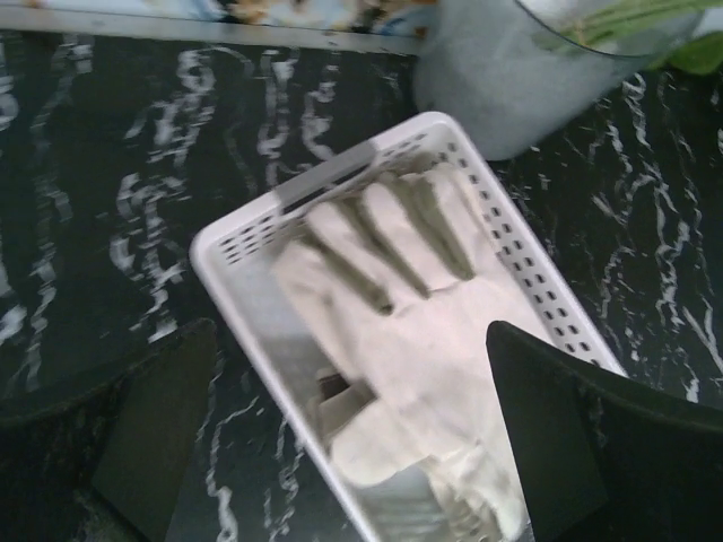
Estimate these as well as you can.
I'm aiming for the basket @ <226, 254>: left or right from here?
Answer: Left
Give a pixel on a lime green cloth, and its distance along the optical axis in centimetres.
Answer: I can't answer that: there isn't a lime green cloth in the photo.
